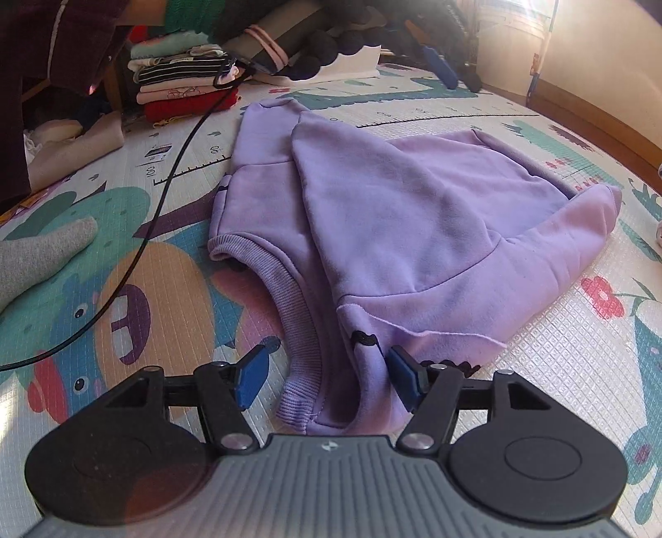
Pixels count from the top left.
Judging from the image, how far is pixel (472, 252) from the ribbed hem seen at (298, 331) (centimeters)?

13.0

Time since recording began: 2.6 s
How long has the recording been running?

2.6 seconds

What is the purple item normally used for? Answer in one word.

wearing

Which one's further back, pixel (472, 252) or pixel (334, 386)?

pixel (472, 252)

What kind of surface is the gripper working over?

a mat with colourful cartoon animals

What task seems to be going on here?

folding clothes

